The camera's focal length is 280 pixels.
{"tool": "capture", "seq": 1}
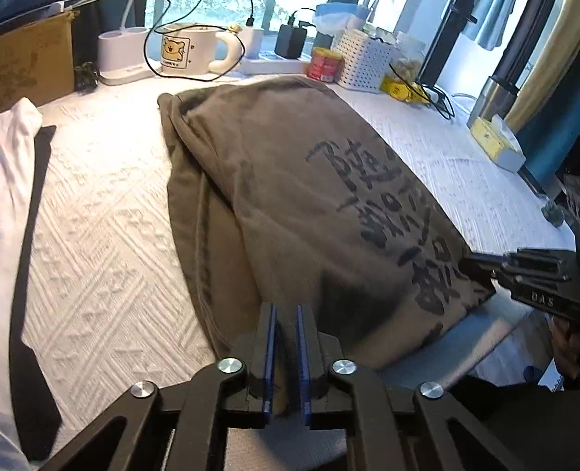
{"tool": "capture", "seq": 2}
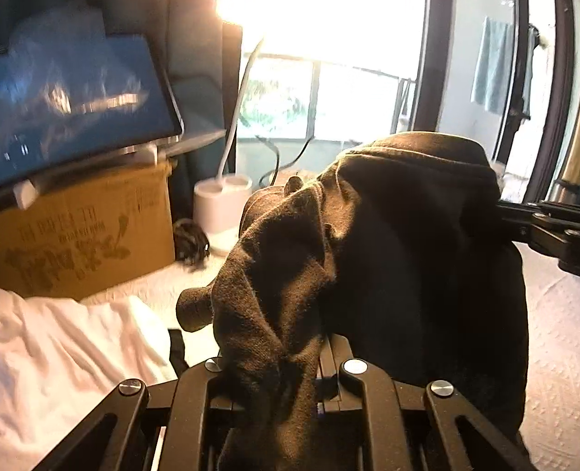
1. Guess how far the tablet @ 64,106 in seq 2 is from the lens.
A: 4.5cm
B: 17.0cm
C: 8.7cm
B
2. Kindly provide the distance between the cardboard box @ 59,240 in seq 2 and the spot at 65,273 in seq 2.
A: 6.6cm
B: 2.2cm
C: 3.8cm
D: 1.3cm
C
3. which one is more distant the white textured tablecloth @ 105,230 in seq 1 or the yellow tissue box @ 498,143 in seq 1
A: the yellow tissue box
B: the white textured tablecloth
A
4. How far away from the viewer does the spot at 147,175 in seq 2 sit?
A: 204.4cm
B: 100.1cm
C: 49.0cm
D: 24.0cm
D
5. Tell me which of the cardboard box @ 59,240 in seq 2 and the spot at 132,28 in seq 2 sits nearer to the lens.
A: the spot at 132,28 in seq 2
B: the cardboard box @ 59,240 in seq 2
B
